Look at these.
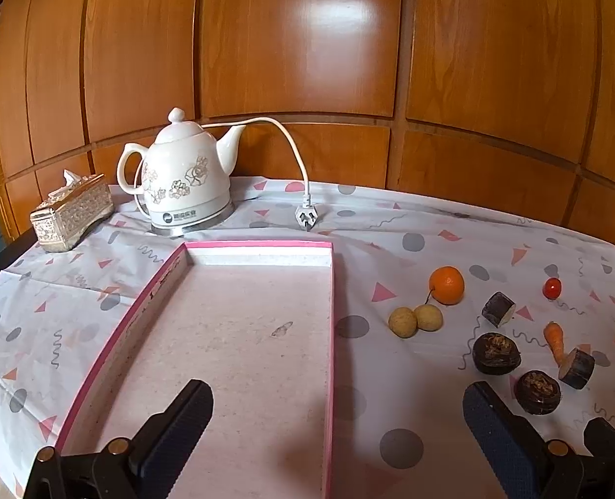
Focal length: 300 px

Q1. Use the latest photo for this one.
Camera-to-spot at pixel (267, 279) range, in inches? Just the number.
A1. 13

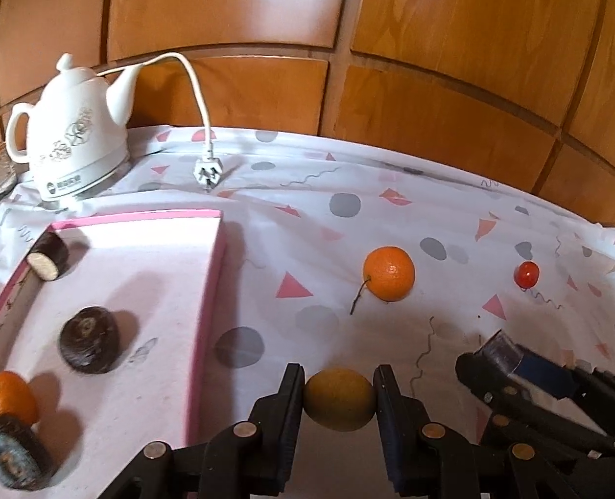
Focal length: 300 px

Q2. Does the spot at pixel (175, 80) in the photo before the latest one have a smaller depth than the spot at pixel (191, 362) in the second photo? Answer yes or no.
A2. no

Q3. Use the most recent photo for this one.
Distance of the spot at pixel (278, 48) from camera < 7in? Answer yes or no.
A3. no

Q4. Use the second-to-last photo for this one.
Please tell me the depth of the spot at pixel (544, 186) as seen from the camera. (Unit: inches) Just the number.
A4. 18

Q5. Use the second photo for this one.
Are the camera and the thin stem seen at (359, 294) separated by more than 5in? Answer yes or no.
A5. yes

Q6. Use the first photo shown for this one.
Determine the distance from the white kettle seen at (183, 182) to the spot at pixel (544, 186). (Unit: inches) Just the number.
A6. 25

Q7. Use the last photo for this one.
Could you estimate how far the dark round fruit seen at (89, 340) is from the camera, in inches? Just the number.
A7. 5

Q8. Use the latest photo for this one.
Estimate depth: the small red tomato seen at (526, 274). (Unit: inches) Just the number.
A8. 10

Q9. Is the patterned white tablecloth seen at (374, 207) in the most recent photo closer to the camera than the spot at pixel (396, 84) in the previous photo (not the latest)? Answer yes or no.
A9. yes

